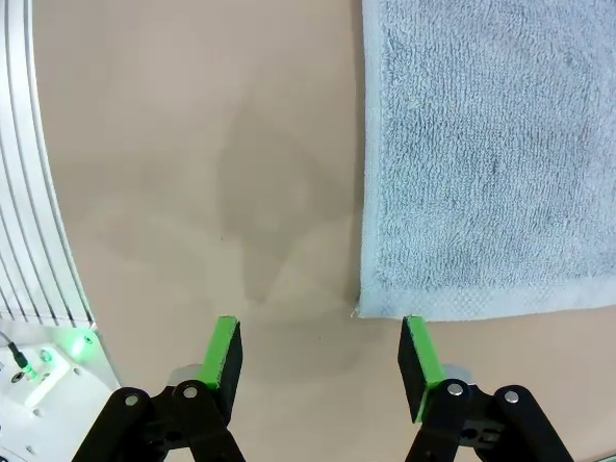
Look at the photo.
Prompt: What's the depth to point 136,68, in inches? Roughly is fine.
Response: 5

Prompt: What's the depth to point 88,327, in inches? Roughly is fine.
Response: 14

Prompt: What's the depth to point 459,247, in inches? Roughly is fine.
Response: 6

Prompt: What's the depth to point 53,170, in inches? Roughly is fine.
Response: 6

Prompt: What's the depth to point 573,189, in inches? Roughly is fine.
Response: 5

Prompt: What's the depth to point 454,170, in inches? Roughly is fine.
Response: 5

